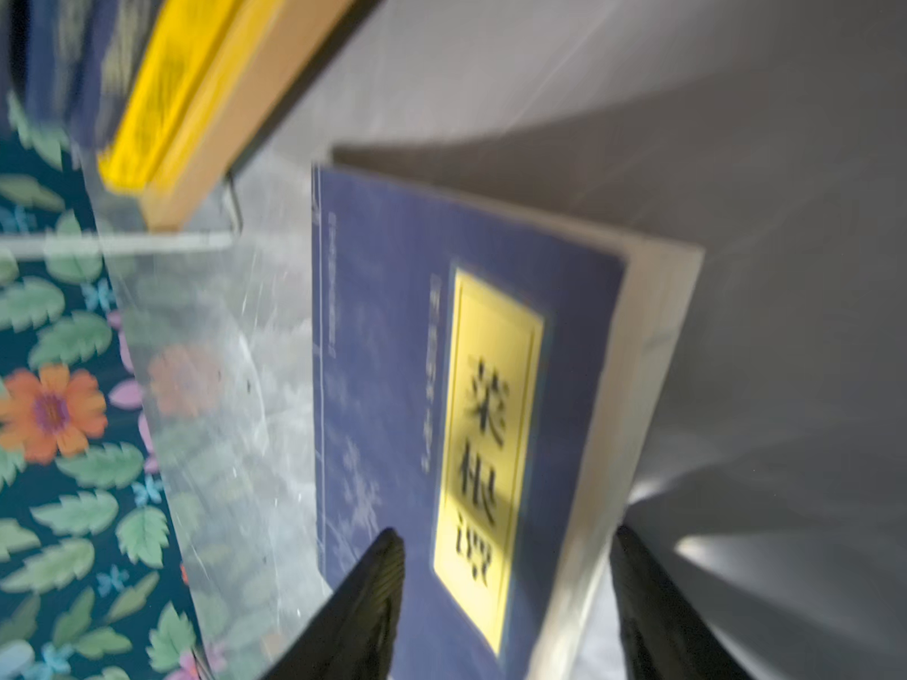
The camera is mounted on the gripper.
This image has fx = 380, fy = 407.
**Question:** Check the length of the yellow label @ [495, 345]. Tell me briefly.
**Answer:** Maybe 9.3 centimeters.

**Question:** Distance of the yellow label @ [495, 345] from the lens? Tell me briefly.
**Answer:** It's roughly 9.2 centimeters from the lens.

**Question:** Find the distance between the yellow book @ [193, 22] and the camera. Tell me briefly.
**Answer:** Depth: 10.0 centimeters.

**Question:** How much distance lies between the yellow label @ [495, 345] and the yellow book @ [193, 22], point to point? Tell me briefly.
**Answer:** ~11.2 centimeters

